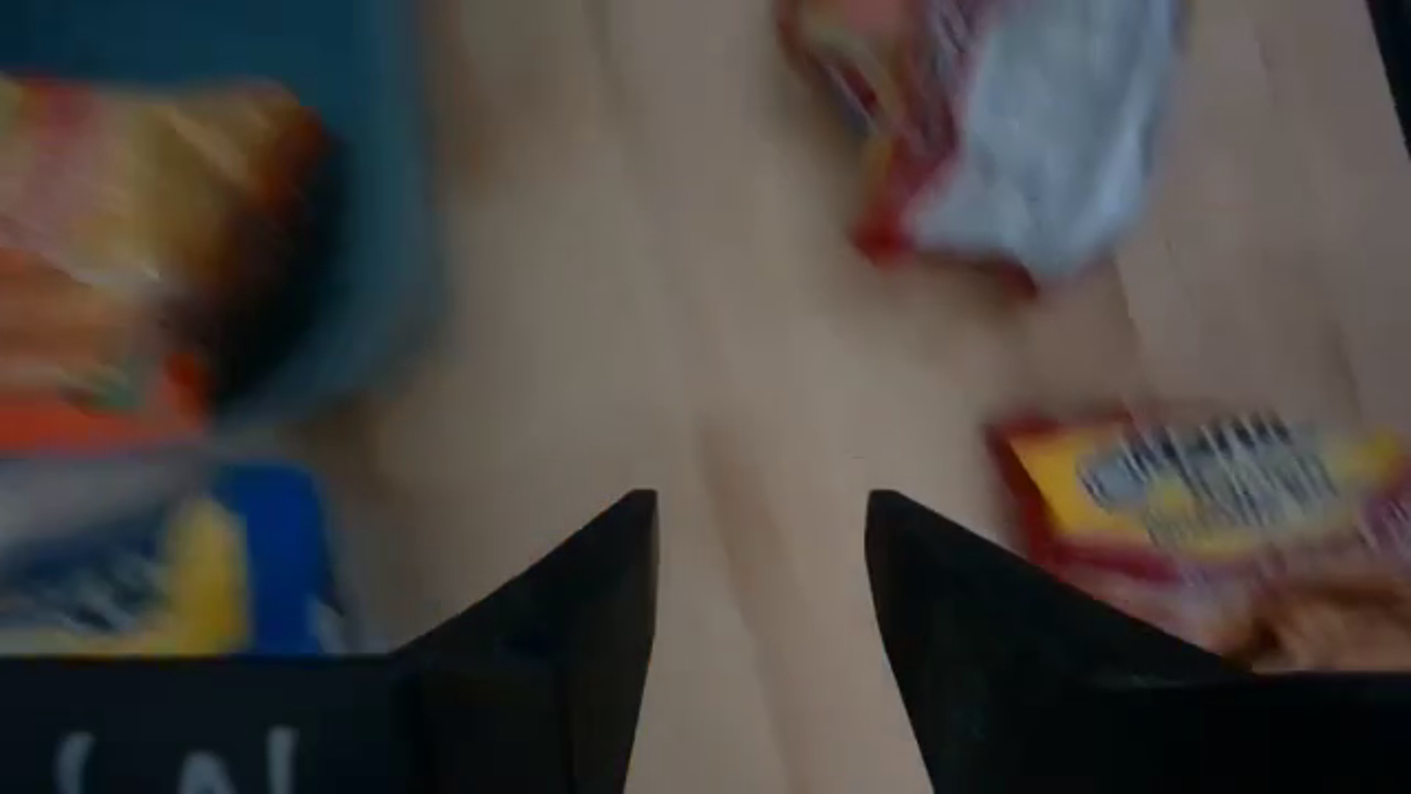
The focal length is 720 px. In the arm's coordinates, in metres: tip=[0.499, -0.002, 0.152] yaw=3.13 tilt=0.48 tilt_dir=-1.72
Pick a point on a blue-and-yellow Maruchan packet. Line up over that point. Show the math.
Blue-and-yellow Maruchan packet: at (199, 576)
Spot straight below the gripper: (712, 511)
Error right in the image: about -0.110 m
Error up in the image: about -0.011 m
Image right, in the arm's axes = (cos(yaw), sin(yaw)) = (cos(3.13), sin(3.13)) = (-1.000, 0.012)
Image up, in the arm's axes = (-sin(yaw), cos(yaw)) = (-0.012, -1.000)
Move = error right * image right + error up * image up = -0.110 * (-1.000, 0.012) + (-0.011) * (-0.012, -1.000) = (0.110, 0.010) m
Goal = tip + move = (0.499, -0.002) + (0.110, 0.010) = (0.609, 0.008) m
Distance to move = sqrt(0.110^2 + 0.010^2) = 0.110 m
Lined up to begin with (within 0.02 m)? 0.110 >= 0.02, so no
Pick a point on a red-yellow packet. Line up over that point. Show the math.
Red-yellow packet: at (1222, 521)
Spot straight below the gripper: (712, 511)
Error right in the image: about 0.163 m
Error up in the image: about -0.004 m
Image right, in the arm's axes = (cos(yaw), sin(yaw)) = (cos(3.13), sin(3.13)) = (-1.000, 0.012)
Image up, in the arm's axes = (-sin(yaw), cos(yaw)) = (-0.012, -1.000)
Move = error right * image right + error up * image up = 0.163 * (-1.000, 0.012) + (-0.004) * (-0.012, -1.000) = (-0.163, 0.006) m
Goal = tip + move = (0.499, -0.002) + (-0.163, 0.006) = (0.336, 0.004) m
Distance to move = sqrt((-0.163)^2 + 0.006^2) = 0.163 m
Lined up to begin with (within 0.02 m)? 0.163 >= 0.02, so no
